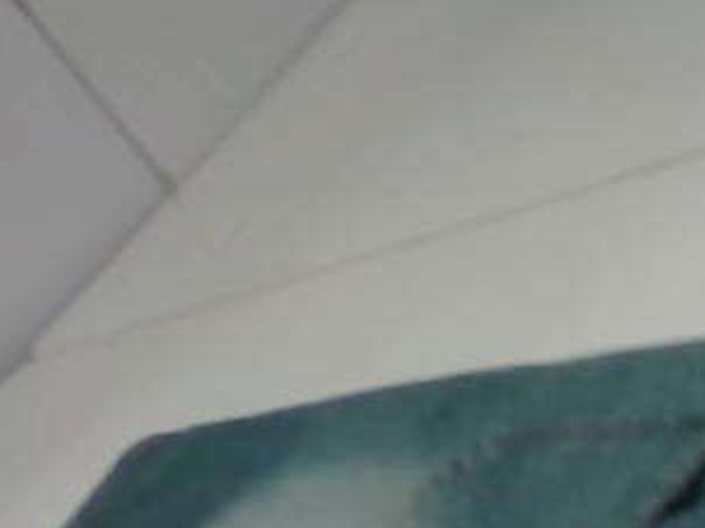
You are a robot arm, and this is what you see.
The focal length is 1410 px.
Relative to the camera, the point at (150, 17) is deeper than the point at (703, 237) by 24 inches.
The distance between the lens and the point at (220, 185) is 41 inches.
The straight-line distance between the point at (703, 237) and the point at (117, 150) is 26 inches.
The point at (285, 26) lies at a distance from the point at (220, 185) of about 8 inches.
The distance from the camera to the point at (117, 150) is 43 inches.
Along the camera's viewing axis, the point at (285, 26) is 47 inches out.
